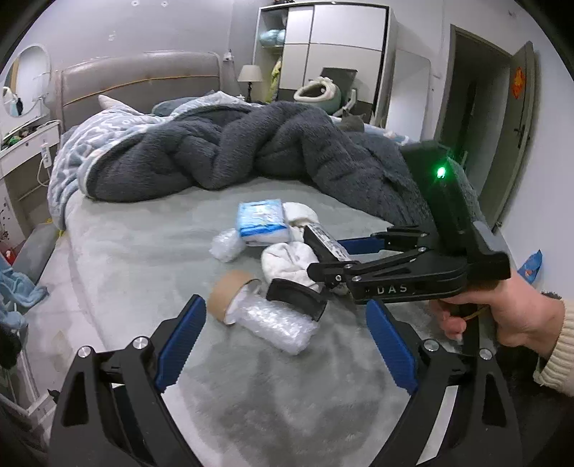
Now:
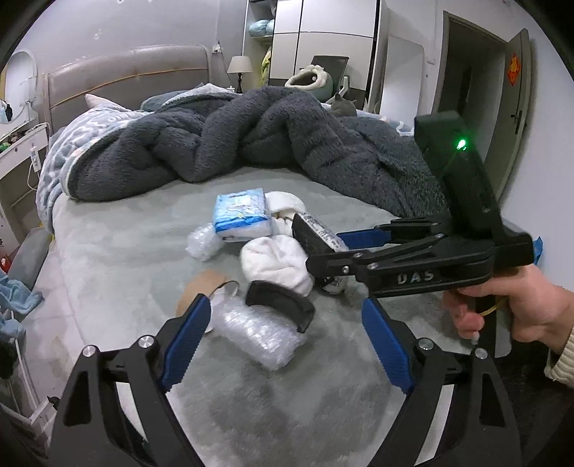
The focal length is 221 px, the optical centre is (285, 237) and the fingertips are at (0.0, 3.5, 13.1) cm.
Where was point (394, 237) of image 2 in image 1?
[388, 245]
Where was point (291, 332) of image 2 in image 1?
[307, 320]
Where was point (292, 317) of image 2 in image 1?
[307, 310]
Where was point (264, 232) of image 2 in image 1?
[283, 239]
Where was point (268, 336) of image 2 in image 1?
[289, 325]
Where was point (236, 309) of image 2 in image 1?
[259, 304]
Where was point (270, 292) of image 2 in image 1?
[287, 289]
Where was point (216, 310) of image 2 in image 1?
[240, 305]
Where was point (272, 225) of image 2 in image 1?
[290, 233]
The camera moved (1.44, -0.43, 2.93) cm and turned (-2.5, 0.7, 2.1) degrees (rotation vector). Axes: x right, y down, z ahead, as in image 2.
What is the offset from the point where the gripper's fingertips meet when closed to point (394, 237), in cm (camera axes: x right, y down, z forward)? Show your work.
In image 1: (388, 245)
Lens distortion: small
Without the rotation = (388, 245) rotated by (2.5, -0.7, -2.1) degrees = (385, 232)
Parallax in x = 385 - 394 = -9 px, too small to triangulate
Estimated depth ~ 19.5 cm
Right of the camera ~ 10.5 cm
Down from the camera ~ 0.0 cm
From the fingertips = (right, down, depth) - fingertips = (10.5, 0.0, 19.5) - (0.0, 3.5, 13.1) = (10.5, -3.5, 6.4) cm
Between the fingers? no
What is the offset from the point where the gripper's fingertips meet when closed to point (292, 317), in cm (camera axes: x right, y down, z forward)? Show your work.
In image 1: (307, 310)
Lens distortion: small
Without the rotation = (307, 310) rotated by (2.5, -0.7, -2.1) degrees = (306, 299)
Parallax in y = 299 - 317 = -18 px
Pixels from centre = 299 - 237 = 62 px
Depth = (focal length * move down - pixels from centre * move ahead) / parallax = (221 * (-0.43) - 62 * 2.93) / (-18) = (-95.03 - 181.66) / (-18) = -276.69 / (-18) = 15.4 cm
Right of the camera ~ 0.6 cm
Down from the camera ~ 5.8 cm
From the fingertips = (right, down, depth) - fingertips = (0.6, 5.8, 15.4) - (0.0, 3.5, 13.1) = (0.6, 2.3, 2.3) cm
Between the fingers? no
